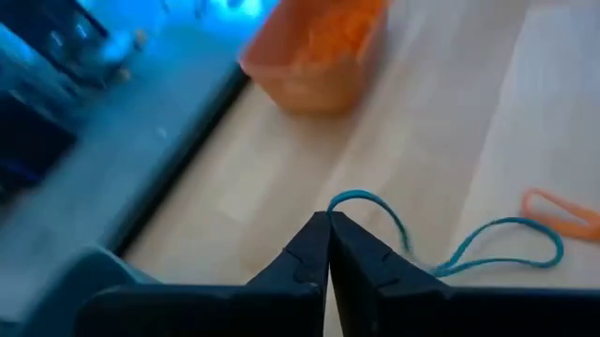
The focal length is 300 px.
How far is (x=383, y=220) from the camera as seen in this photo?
0.190 meters

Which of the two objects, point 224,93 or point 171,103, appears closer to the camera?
point 224,93

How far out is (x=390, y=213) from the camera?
19.1cm

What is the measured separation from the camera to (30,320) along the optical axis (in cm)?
18.7

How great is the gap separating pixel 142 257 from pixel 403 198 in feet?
0.678

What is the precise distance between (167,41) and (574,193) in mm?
2828

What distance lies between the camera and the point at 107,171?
175.8 cm

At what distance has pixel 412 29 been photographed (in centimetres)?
28.7

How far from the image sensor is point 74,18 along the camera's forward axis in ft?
8.133

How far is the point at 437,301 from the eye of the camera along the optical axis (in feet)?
0.127

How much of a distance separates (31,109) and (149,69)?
78.0 cm

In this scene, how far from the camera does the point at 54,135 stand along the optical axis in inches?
78.16

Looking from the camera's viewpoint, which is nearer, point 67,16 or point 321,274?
point 321,274

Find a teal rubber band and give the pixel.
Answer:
(395, 216)

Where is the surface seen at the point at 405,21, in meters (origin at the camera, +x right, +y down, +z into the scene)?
(0.101, -0.149, 0.297)

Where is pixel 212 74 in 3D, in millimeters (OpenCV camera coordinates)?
(-574, -617, 1923)

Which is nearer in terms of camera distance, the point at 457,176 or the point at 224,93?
the point at 457,176

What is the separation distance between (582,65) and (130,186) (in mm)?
1793
